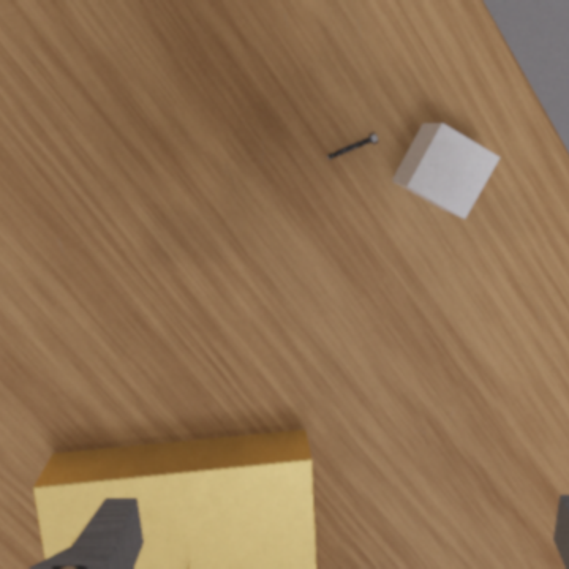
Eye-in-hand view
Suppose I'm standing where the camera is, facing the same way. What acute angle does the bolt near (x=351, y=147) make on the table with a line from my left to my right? ~23 deg
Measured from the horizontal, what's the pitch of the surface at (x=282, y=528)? ~0 deg
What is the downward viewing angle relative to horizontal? ~76 deg
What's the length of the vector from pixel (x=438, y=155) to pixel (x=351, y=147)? ~40 millimetres
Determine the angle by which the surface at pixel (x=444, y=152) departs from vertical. ~90 deg
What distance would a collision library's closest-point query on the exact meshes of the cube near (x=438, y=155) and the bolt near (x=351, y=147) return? ~14 millimetres
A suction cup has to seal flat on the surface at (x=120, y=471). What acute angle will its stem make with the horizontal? ~2 deg
